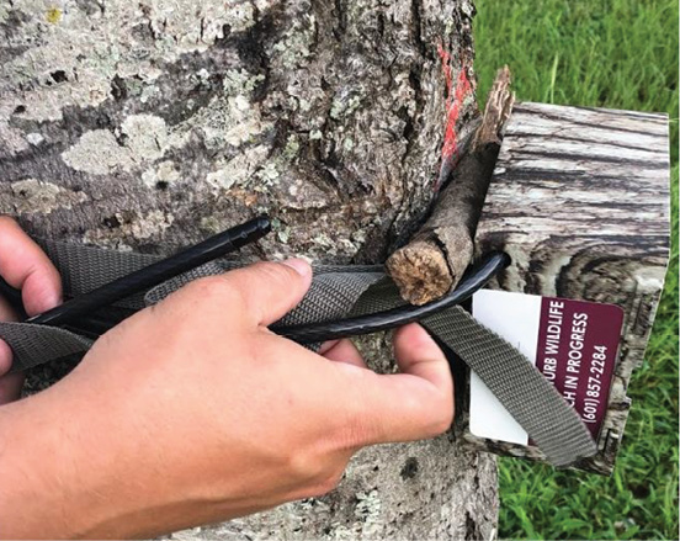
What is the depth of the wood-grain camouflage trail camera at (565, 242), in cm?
22.8
